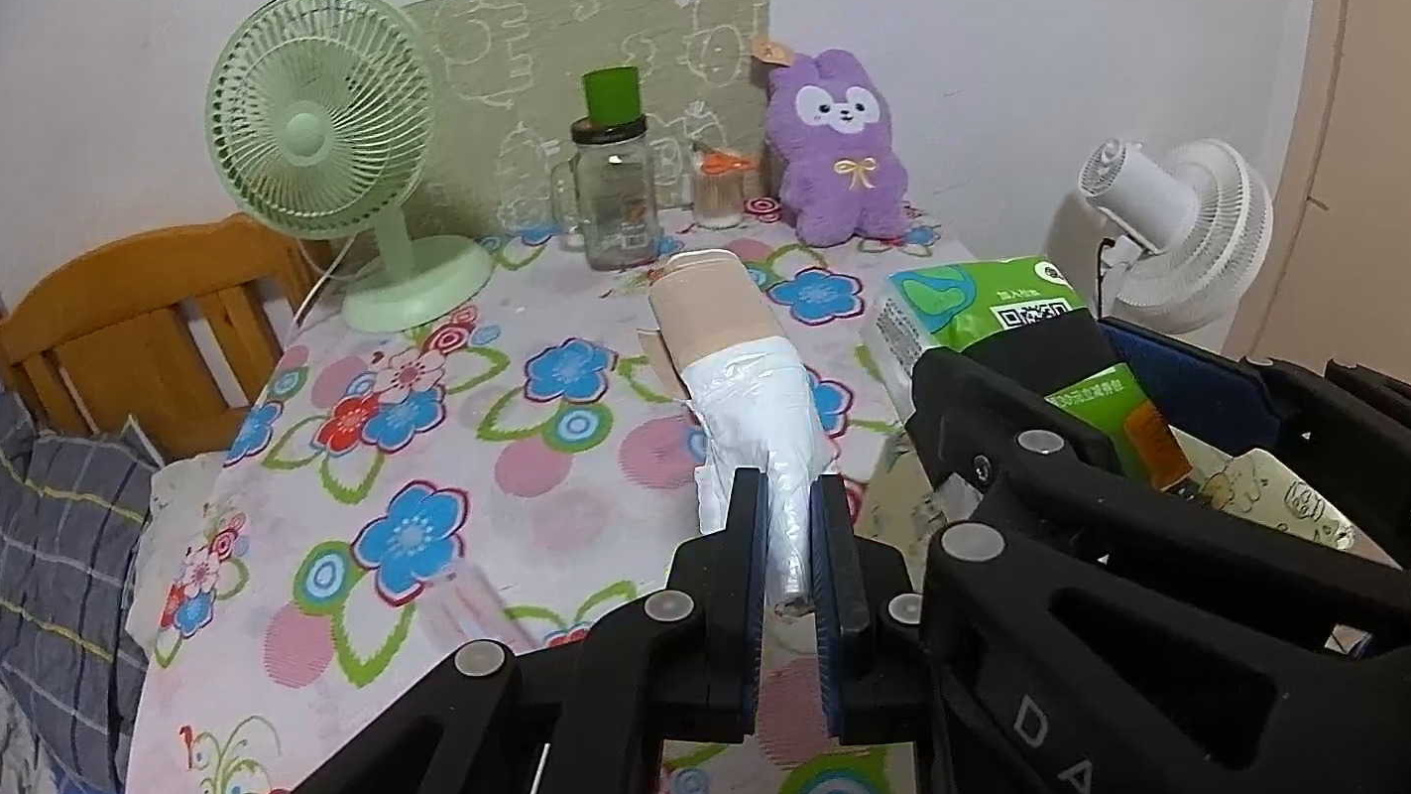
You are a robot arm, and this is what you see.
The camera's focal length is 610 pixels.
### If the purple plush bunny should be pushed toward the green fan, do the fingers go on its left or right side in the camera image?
right

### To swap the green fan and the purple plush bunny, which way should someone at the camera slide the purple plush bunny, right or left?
left

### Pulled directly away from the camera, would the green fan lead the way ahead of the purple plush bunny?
no

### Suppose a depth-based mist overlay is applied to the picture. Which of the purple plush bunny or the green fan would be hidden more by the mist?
the purple plush bunny

